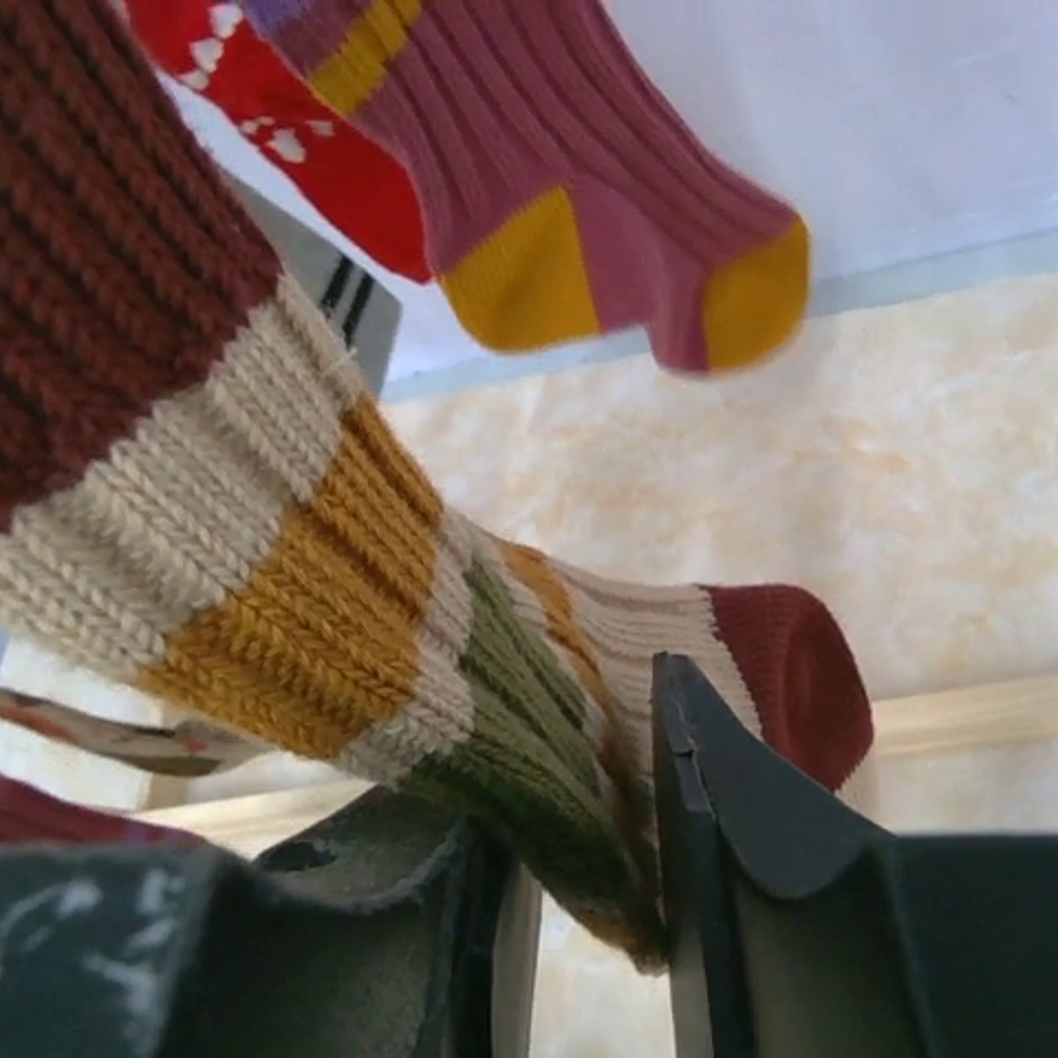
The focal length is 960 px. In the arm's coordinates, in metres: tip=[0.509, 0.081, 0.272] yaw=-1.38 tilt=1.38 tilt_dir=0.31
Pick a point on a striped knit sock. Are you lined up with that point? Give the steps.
Striped knit sock: pixel (272, 596)
Where the gripper would land if it went straight down: (985, 871)
Offset right in the image ≈ 0.019 m, after correcting for the viewing angle (in raw pixels, the point is left of the landing spot)
Offset up in the image ≈ -0.022 m, after correcting for the viewing angle (in raw pixels, the point is above the landing spot)
Image right, in the arm's axes = (cos(yaw), sin(yaw)) = (cos(-1.38), sin(-1.38)) = (0.190, -0.982)
Image up, in the arm's axes = (-sin(yaw), cos(yaw)) = (0.982, 0.190)
Move = offset right × image right + offset up × image up = 0.019 × (0.190, -0.982) + (-0.022) × (0.982, 0.190) = (-0.018, -0.023) m
New position = tip + move = (0.509, 0.081) + (-0.018, -0.023) = (0.491, 0.058) m
Length of the move = √((-0.018)² + (-0.023)²) = 0.029 m
Lined up (within 0.02 m)? 0.029 ≥ 0.02, so no
